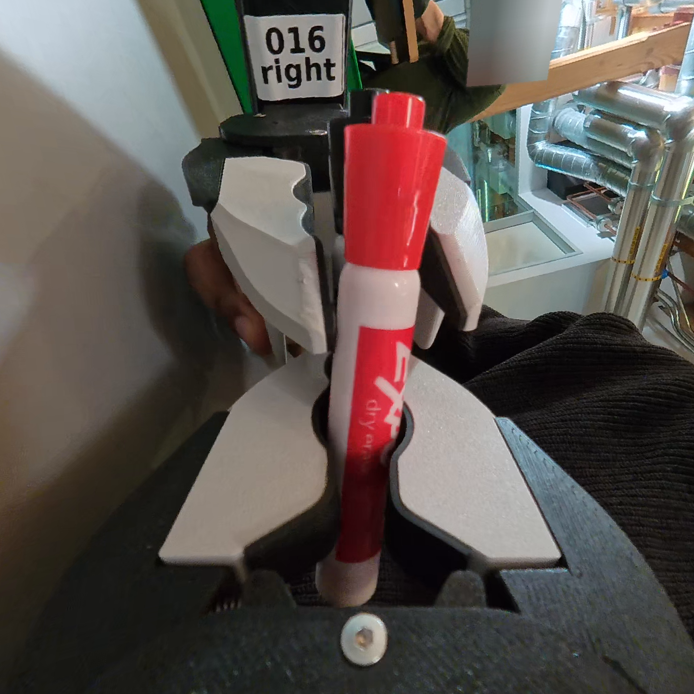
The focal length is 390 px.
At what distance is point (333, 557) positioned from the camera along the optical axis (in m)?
0.099

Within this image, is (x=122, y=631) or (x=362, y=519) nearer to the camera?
(x=122, y=631)

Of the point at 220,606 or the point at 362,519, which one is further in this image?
the point at 362,519

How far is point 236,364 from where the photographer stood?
20.9 centimetres

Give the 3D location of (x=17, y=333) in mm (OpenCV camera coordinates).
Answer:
(-76, -2, 96)

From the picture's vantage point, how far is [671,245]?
245.0 centimetres

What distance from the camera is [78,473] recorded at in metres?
0.099

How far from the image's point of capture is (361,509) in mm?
93

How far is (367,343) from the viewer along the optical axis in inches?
3.10

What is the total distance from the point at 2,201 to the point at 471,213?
0.384ft

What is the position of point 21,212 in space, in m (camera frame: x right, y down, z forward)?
(-0.082, -0.033, 0.107)

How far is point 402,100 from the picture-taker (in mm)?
68

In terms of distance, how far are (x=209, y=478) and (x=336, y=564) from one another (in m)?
0.046

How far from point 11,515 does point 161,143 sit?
16.8cm

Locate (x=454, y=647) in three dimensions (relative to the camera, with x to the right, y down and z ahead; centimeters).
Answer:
(1.4, 3.8, 4.6)

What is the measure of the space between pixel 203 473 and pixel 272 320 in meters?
0.036

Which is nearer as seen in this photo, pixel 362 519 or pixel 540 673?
pixel 540 673

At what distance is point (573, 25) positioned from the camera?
10.539 ft

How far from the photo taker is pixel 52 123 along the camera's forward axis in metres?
0.127

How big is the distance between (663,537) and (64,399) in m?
0.288

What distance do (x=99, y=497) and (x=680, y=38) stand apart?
3578mm
